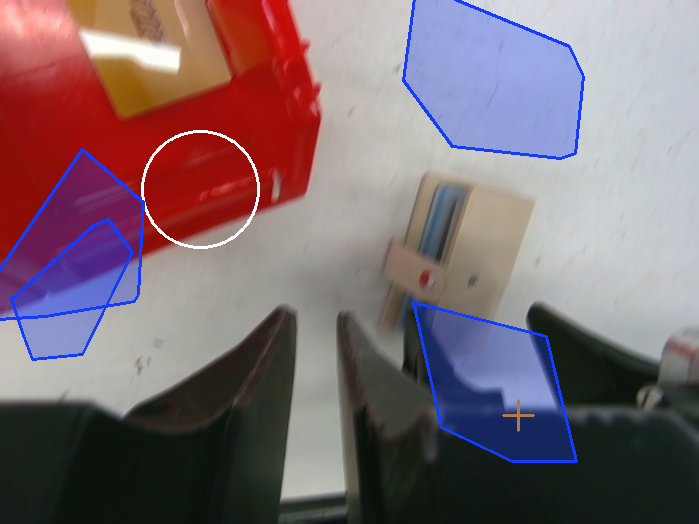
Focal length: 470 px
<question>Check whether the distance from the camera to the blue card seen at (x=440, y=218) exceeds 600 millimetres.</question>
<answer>No</answer>
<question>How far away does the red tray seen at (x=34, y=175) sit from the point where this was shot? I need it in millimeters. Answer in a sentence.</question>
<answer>From where the picture was taken, the red tray seen at (x=34, y=175) is about 201 millimetres away.</answer>
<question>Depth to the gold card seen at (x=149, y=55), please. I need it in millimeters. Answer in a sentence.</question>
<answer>The camera sees the gold card seen at (x=149, y=55) at a depth of 202 millimetres.</answer>
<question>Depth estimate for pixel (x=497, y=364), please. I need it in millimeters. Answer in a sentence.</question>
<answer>From where the picture was taken, pixel (x=497, y=364) is about 362 millimetres away.</answer>
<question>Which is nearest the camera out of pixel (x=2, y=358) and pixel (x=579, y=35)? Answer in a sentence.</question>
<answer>Between pixel (x=579, y=35) and pixel (x=2, y=358), the nearer to the camera turns out to be pixel (x=2, y=358).</answer>
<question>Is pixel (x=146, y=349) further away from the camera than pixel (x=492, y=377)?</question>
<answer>No</answer>
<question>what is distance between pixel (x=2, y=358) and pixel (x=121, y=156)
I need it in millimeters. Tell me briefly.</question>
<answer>The straight-line distance between pixel (x=2, y=358) and pixel (x=121, y=156) is 117 millimetres.</answer>
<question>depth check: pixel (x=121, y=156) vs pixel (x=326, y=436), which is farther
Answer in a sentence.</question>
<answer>In this photo, of pixel (x=121, y=156) and pixel (x=326, y=436), the more distant one is pixel (x=326, y=436).</answer>
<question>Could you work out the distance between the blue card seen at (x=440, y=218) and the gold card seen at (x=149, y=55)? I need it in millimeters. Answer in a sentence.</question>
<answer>In the real scene, the blue card seen at (x=440, y=218) and the gold card seen at (x=149, y=55) are separated by 175 millimetres, point to point.</answer>
